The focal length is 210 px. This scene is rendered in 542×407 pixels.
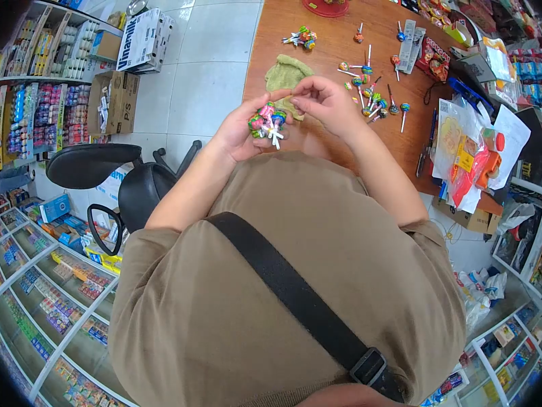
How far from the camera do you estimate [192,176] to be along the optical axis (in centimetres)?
29.8

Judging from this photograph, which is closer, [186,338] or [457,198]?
[186,338]

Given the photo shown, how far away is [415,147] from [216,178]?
538mm

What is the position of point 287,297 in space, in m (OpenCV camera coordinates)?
(0.012, 0.068, 0.141)

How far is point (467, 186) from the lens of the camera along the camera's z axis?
0.392 m

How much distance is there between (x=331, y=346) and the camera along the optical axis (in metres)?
0.116

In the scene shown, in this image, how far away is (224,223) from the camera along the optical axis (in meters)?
0.191

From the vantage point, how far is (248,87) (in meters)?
0.454

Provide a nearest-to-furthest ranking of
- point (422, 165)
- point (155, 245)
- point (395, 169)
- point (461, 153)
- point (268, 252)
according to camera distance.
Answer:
point (268, 252) → point (155, 245) → point (395, 169) → point (461, 153) → point (422, 165)

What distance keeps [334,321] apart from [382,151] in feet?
0.817

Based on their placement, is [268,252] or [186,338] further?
[268,252]

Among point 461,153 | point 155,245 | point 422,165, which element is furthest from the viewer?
point 422,165

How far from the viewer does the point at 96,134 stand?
1.053 m

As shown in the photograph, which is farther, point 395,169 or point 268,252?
point 395,169

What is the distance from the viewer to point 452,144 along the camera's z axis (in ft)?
1.219

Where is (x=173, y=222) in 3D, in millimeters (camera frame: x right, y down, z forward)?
(-150, 30, 296)

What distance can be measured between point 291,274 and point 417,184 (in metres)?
0.578

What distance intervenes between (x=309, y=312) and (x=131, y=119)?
1.594m

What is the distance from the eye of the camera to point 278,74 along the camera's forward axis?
1.407 ft

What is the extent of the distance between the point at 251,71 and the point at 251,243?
0.452 meters

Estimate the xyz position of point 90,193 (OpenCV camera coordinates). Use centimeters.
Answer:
(-159.8, -6.6, 132.5)

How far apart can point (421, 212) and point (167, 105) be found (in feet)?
4.973

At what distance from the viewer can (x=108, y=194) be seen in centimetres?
129.0
